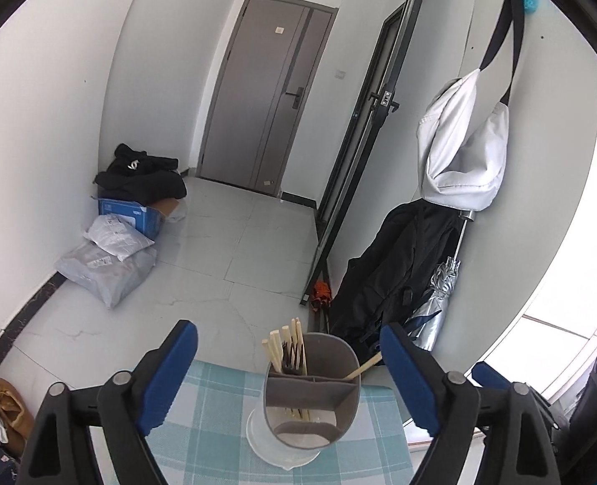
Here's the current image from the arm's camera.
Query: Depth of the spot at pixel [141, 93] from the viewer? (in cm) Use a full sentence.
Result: The distance from the camera to the spot at pixel [141, 93] is 105.5 centimetres.
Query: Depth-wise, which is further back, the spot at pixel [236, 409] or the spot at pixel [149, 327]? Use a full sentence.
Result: Out of the spot at pixel [236, 409] and the spot at pixel [149, 327], the one further from the camera is the spot at pixel [149, 327].
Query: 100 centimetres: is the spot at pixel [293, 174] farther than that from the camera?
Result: Yes
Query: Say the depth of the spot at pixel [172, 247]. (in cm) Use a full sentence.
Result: The picture puts the spot at pixel [172, 247] at a depth of 128.3 centimetres.
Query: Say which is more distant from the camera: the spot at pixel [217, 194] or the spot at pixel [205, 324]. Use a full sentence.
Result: Of the pair the spot at pixel [217, 194] and the spot at pixel [205, 324], the one farther out is the spot at pixel [217, 194].
